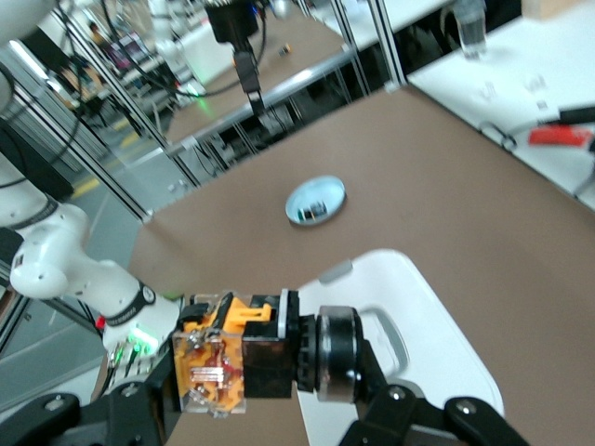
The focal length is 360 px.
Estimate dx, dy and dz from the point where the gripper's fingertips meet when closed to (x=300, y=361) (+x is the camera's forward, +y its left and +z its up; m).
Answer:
(-0.032, -0.011, 0.009)

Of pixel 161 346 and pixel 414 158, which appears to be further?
pixel 414 158

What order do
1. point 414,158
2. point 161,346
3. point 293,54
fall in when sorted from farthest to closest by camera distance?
1. point 293,54
2. point 414,158
3. point 161,346

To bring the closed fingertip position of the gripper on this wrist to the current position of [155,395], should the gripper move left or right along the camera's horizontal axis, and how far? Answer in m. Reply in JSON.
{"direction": "left", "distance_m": 0.037}

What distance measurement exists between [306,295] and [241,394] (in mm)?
504

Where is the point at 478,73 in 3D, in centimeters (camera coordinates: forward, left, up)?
(117.7, -58.8, 49.8)

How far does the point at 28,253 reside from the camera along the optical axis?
676 mm

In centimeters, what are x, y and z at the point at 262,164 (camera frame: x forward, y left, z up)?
(137.7, 14.2, 22.8)

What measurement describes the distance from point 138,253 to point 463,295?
1.106m

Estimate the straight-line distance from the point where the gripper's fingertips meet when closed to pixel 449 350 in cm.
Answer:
37.2

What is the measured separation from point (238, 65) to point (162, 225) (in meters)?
0.922

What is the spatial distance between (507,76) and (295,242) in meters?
0.833

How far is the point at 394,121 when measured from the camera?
119.2cm

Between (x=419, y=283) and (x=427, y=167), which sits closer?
(x=419, y=283)

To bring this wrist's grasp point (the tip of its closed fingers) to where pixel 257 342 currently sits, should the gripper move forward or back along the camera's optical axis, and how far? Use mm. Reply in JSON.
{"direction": "back", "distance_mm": 38}

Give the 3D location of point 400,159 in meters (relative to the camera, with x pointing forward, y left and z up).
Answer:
(1.039, -0.290, 0.189)

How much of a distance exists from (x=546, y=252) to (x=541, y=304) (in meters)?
0.113

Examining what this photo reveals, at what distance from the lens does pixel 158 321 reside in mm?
907

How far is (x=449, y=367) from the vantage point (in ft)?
1.458

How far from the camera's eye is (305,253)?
93.3 centimetres

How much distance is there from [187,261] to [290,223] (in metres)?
0.361

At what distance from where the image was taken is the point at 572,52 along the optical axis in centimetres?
104.3

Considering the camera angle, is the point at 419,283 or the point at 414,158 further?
the point at 414,158

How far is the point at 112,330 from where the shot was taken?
2.849 feet

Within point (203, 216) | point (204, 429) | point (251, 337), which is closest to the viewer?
point (251, 337)

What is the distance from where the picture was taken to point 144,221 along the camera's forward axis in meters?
1.471

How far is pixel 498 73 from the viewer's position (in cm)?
113.2
